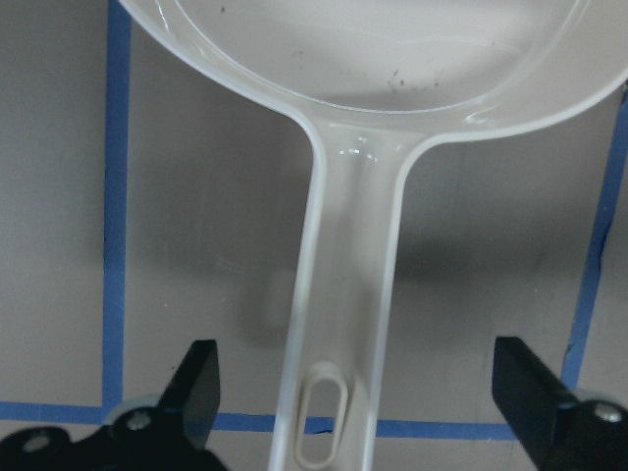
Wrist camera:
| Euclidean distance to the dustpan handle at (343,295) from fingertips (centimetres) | 2 |
